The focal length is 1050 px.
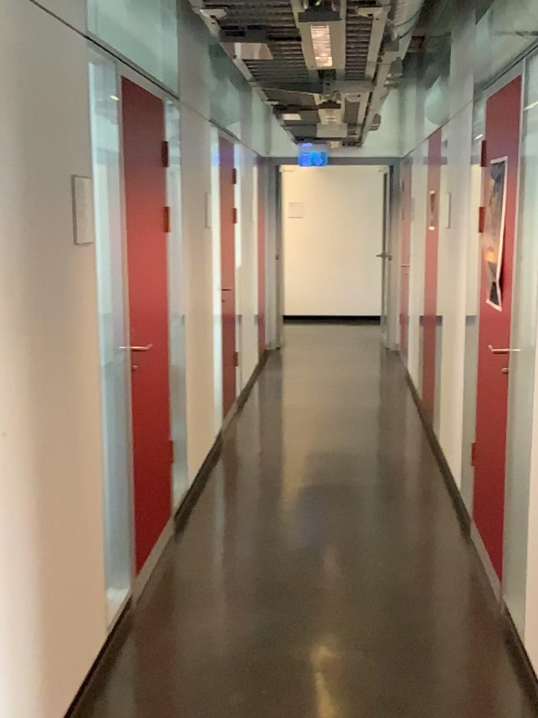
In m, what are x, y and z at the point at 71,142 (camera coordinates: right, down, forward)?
(-0.60, -0.65, 3.22)

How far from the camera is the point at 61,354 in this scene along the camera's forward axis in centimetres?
324

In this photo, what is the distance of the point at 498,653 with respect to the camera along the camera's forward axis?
3.73m

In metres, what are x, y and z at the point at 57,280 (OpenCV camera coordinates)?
(-0.63, -0.23, 3.15)

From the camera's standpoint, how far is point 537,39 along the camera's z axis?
351 centimetres

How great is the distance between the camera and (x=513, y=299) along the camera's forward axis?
151 inches

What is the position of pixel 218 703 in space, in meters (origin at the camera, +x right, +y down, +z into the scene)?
(-0.16, 1.13, 3.42)

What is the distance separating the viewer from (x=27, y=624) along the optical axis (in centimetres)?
279

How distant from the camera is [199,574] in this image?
183 inches

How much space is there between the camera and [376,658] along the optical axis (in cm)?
374

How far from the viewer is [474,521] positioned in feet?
16.0

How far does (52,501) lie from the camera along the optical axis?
124 inches
